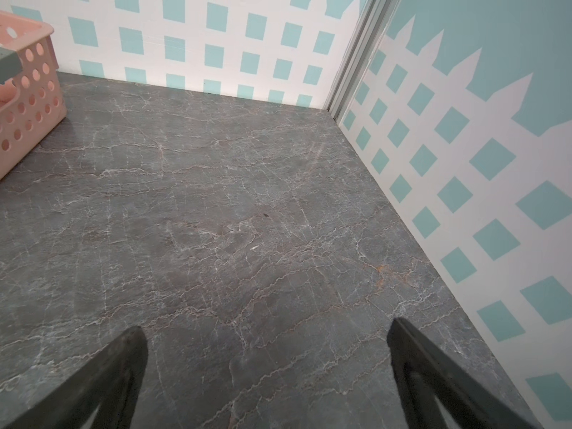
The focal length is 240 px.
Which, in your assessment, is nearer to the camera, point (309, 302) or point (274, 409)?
point (274, 409)

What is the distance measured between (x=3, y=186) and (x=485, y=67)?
18.58 inches

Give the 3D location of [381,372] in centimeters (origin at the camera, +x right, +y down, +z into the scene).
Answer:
(7.0, 10.9, 19.0)

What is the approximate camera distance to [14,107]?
174 millimetres

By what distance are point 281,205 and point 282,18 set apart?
1.026 feet

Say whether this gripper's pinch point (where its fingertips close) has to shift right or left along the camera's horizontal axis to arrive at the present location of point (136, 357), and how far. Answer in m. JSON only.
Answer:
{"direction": "left", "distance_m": 0.046}

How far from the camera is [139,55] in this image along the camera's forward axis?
1.168 feet

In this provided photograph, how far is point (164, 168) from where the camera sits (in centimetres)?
24.8

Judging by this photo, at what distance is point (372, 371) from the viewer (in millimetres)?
188

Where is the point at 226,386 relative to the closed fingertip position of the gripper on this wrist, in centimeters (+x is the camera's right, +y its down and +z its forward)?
(-2.9, 5.3, 5.5)

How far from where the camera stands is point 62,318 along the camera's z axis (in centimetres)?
14.2

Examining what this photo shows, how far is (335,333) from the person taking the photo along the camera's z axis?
197 millimetres

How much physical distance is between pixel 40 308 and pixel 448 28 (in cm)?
47.1

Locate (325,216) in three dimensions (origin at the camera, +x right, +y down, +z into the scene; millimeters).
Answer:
(43, 2, 279)

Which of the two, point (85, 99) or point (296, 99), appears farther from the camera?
point (296, 99)

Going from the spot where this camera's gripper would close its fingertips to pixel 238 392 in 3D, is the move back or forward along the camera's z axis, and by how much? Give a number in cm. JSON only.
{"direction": "forward", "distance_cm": 5.6}

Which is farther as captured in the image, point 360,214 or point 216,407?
point 360,214

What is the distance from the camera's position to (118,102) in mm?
294

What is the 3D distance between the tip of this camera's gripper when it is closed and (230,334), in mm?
87

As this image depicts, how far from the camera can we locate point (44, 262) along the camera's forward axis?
0.157 metres

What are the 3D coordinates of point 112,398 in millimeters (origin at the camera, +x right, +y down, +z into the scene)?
(-54, 53, 71)

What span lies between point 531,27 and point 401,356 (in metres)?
0.311

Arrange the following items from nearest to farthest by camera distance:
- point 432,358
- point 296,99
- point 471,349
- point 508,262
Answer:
point 432,358, point 471,349, point 508,262, point 296,99

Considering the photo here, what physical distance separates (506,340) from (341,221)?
18.6 centimetres

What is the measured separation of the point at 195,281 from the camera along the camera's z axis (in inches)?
7.30

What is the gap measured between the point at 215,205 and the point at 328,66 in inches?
14.63

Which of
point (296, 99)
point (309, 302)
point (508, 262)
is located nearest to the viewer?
point (309, 302)
